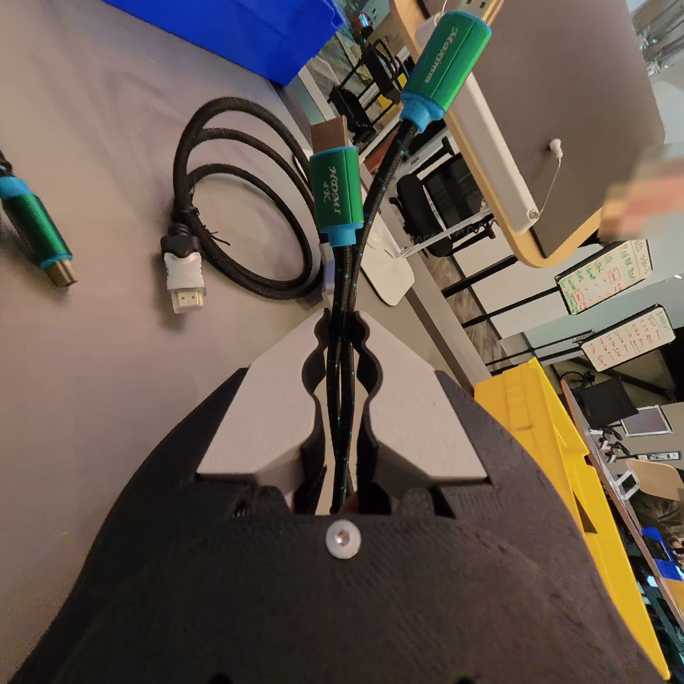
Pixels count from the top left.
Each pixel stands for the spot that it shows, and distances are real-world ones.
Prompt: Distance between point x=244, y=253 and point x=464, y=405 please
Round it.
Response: roughly 20 centimeters

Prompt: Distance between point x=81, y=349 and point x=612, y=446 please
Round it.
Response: roughly 302 centimeters

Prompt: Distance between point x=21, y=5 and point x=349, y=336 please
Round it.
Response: roughly 27 centimeters

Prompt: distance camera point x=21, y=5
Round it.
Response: It's roughly 17 centimeters from the lens.

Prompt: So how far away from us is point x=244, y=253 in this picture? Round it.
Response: It's 22 centimeters away.

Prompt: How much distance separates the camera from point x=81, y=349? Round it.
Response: I'd say 13 centimeters.

